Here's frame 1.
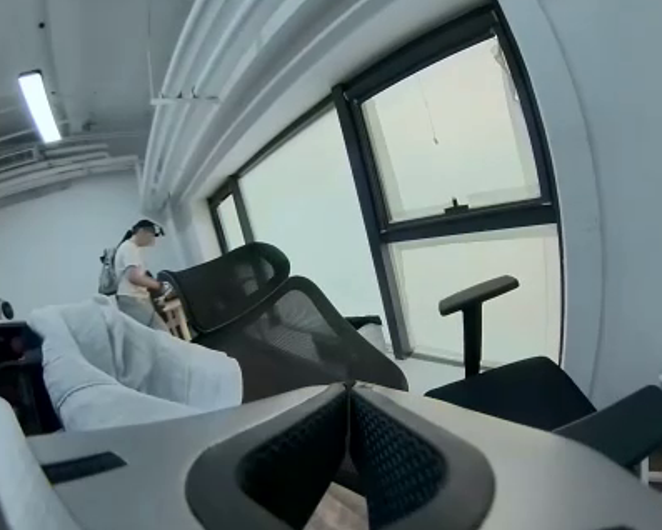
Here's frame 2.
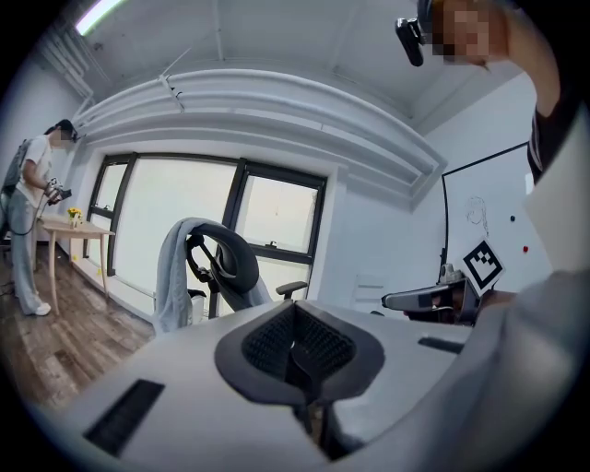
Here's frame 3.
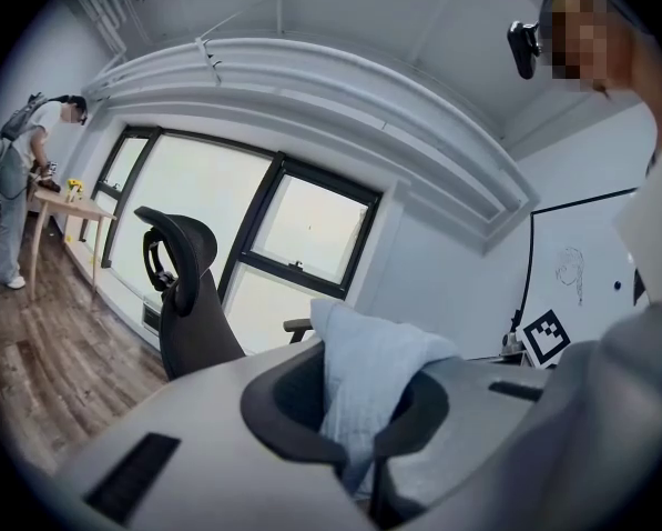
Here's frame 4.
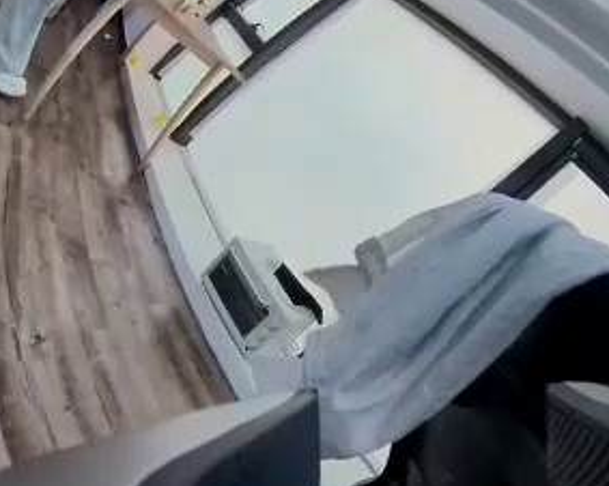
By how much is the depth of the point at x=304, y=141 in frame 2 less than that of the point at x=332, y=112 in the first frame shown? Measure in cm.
25
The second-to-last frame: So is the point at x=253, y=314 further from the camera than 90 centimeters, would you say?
Yes
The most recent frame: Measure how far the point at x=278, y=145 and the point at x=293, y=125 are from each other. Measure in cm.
14
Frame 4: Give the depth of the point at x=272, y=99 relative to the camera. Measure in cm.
197
